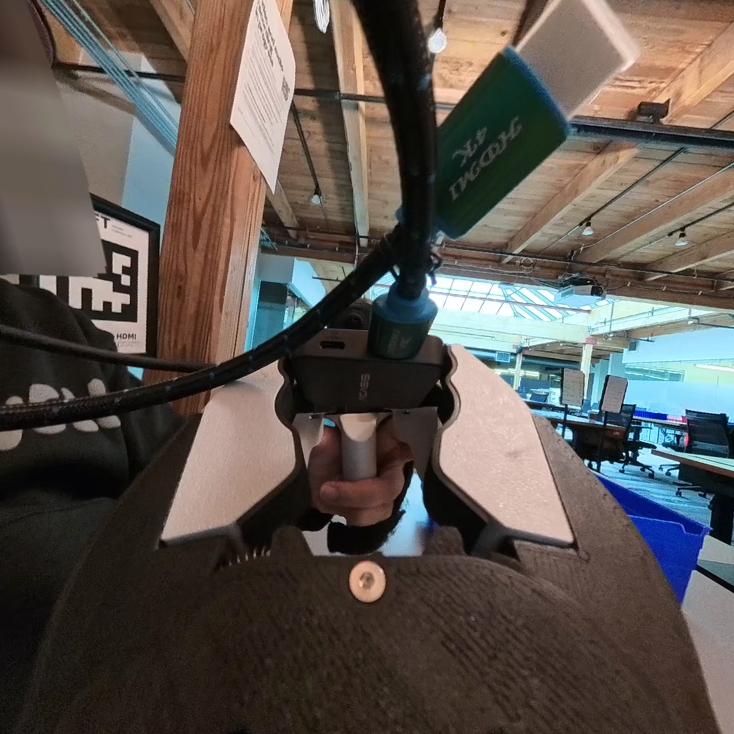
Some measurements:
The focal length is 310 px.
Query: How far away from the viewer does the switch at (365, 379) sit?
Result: 120 millimeters
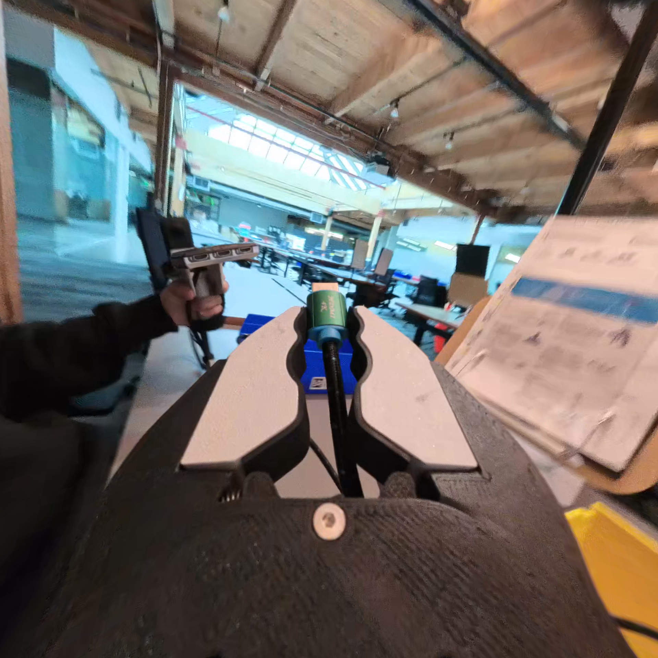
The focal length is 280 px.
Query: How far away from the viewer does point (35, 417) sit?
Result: 329 millimeters
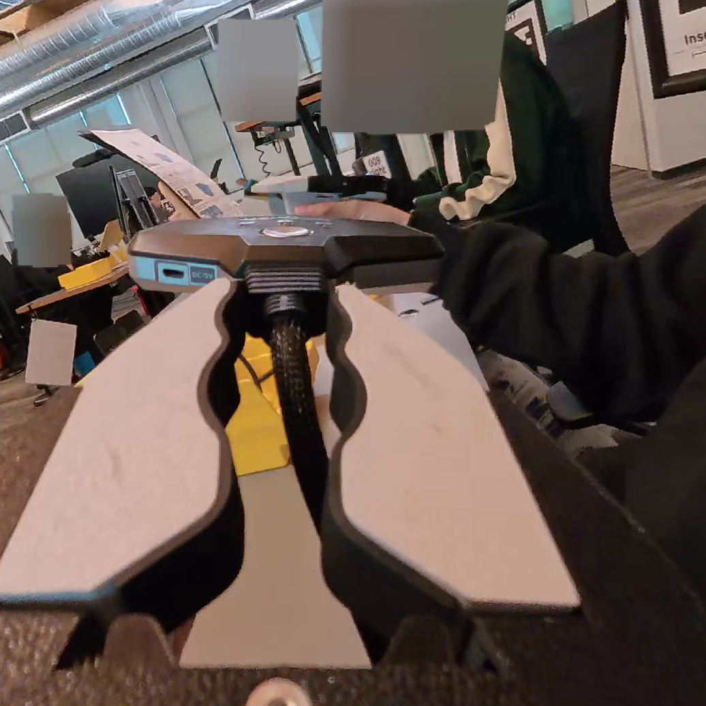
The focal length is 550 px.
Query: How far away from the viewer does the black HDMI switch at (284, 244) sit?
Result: 151 millimeters
